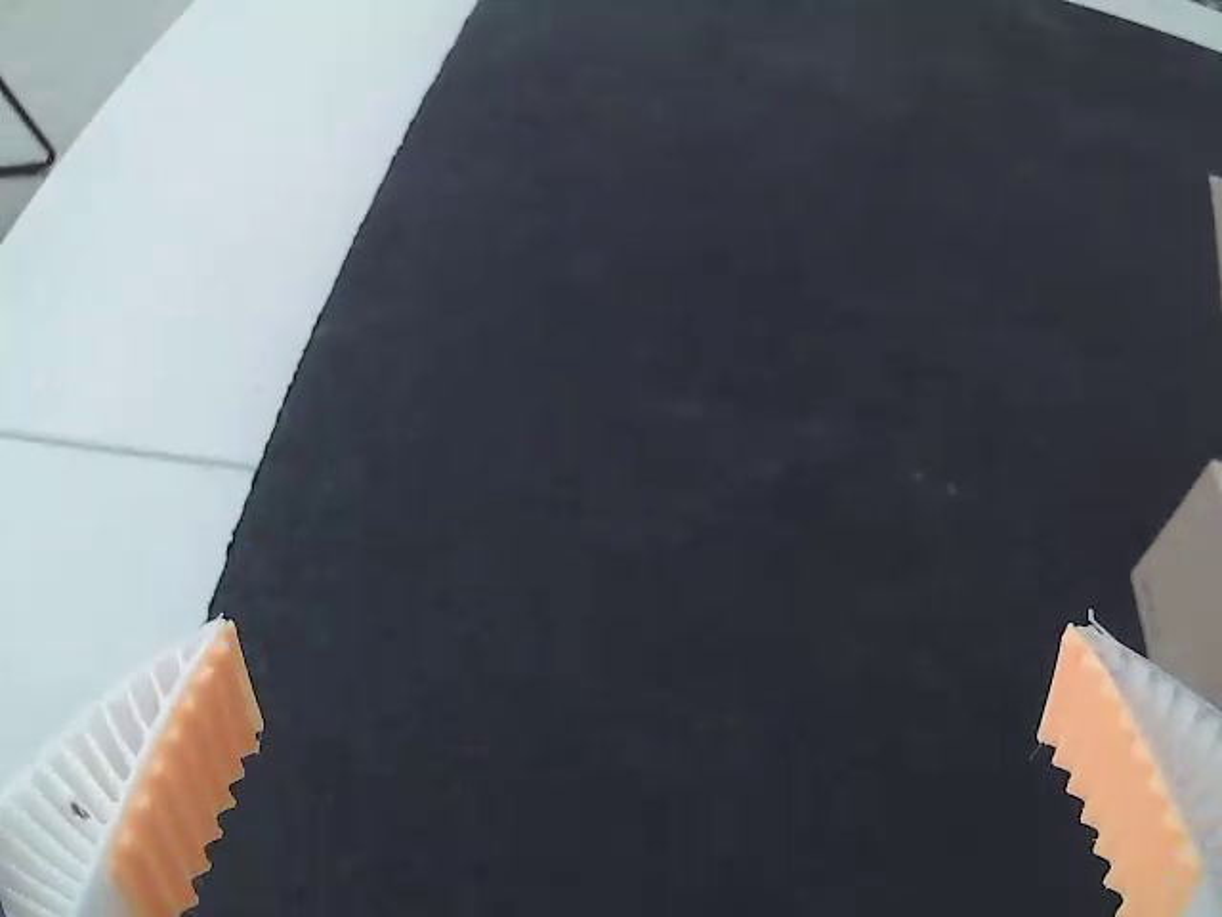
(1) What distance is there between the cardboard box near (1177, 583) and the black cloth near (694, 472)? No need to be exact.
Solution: It's about 22 cm.
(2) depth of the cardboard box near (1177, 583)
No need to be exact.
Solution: It's about 40 cm away.
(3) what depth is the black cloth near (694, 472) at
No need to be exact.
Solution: Its depth is about 45 cm.
